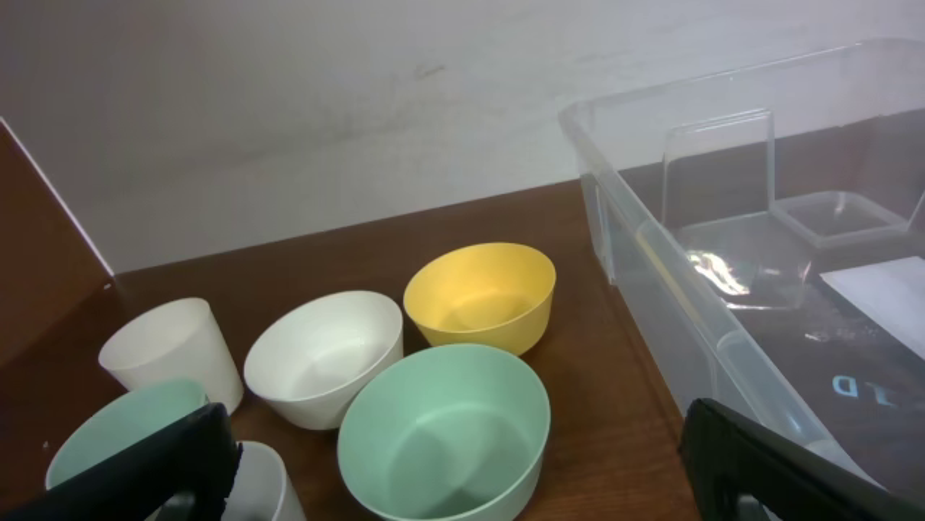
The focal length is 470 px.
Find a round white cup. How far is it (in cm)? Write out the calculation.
Position in the image: (328, 346)
Edges: (275, 407), (378, 294)
Span in the image = √((378 - 275)² + (407 - 294)²) = 153 px
Physical span ≈ 11.6 cm
Distance from the camera = focal length × physical span / span in the image = 470 × 11.6 / 153 = 35.6 cm
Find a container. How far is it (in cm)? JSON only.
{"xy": [753, 164], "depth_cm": 43.2}
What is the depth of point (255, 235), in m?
0.656
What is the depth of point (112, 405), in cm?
27.0
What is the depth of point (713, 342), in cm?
16.5
